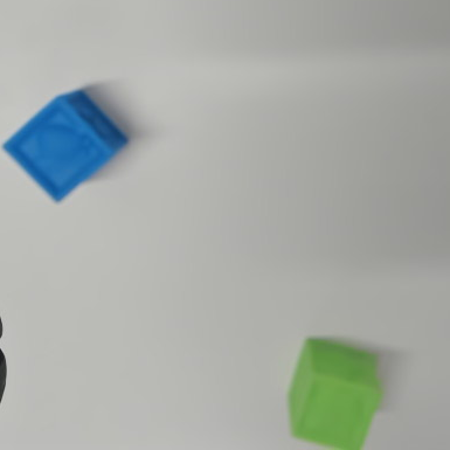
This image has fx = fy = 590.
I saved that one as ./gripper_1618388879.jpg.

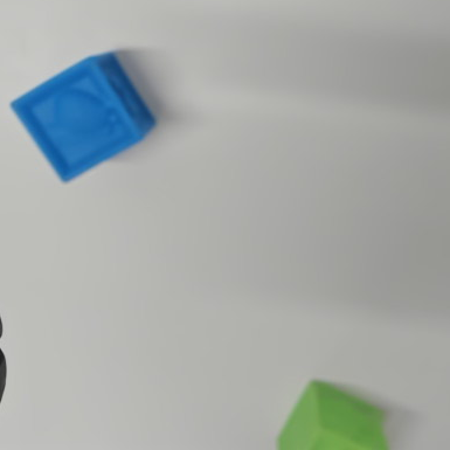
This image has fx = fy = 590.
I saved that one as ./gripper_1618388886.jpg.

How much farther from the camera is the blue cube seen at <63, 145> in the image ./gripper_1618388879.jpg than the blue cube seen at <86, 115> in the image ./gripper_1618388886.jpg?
0.067 m

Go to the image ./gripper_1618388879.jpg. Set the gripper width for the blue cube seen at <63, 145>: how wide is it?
around 0.071 m

